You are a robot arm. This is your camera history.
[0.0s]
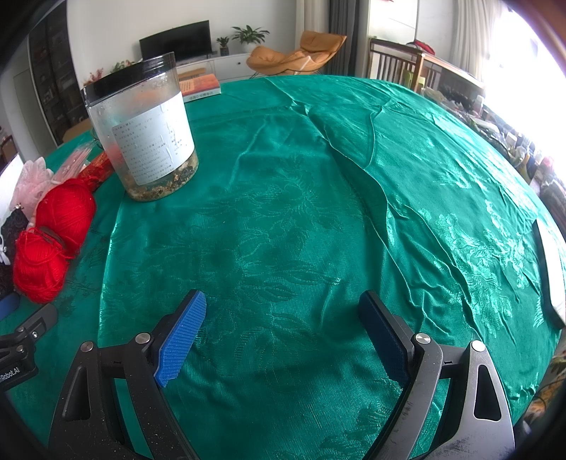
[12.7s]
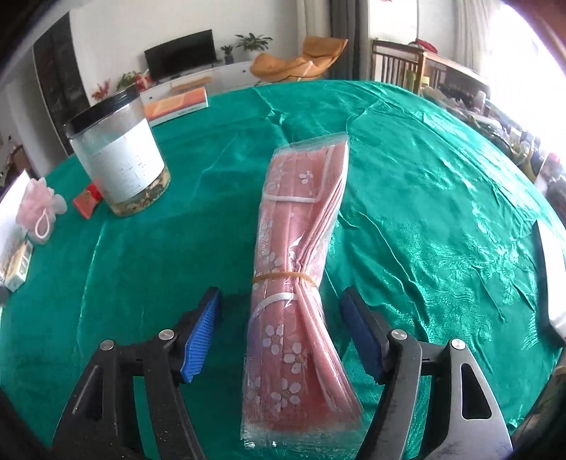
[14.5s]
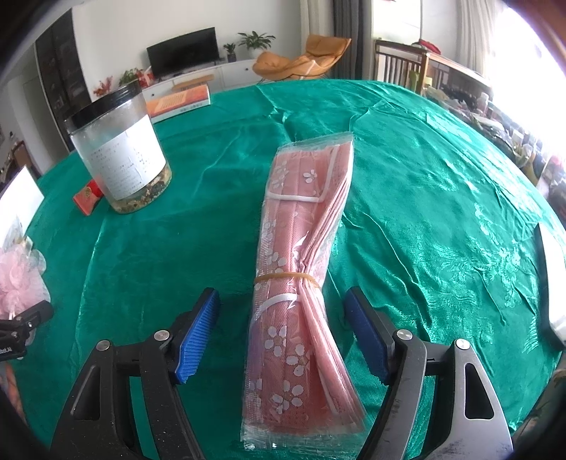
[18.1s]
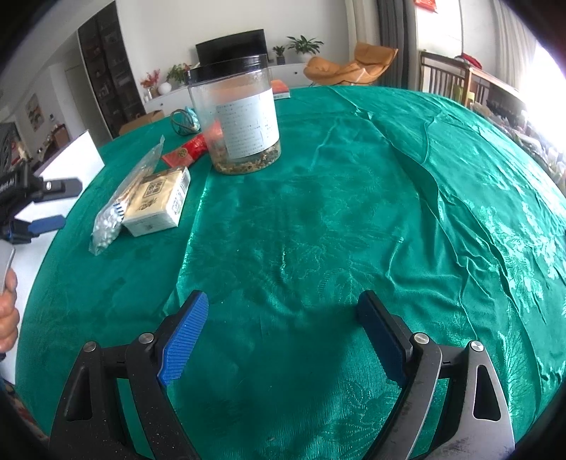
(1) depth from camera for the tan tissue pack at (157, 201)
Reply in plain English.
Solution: 17.5 cm, roughly.
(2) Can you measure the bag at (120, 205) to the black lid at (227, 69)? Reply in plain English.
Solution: ~16.0 cm
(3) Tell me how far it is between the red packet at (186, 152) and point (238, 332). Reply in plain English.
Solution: Roughly 22.8 cm.
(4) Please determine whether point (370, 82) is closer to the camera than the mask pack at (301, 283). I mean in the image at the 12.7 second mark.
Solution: no
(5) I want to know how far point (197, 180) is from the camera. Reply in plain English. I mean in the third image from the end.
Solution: 21.4 cm.
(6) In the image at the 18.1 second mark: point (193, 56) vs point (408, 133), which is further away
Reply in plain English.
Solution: I think point (193, 56).
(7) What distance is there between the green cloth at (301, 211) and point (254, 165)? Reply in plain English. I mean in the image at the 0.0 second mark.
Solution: Straight line: 7.3 cm.
